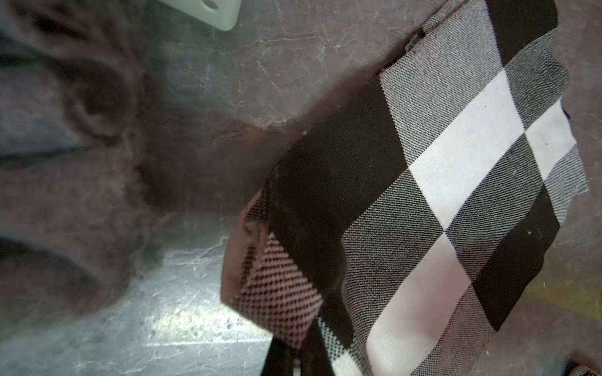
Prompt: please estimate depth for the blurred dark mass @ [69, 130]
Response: Roughly 7.7 cm.

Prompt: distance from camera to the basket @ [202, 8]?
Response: Roughly 12.1 cm.

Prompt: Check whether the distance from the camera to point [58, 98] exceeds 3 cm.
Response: Yes.

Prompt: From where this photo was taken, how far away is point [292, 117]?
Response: Roughly 16.4 cm.

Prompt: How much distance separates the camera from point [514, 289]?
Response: Roughly 27.7 cm.

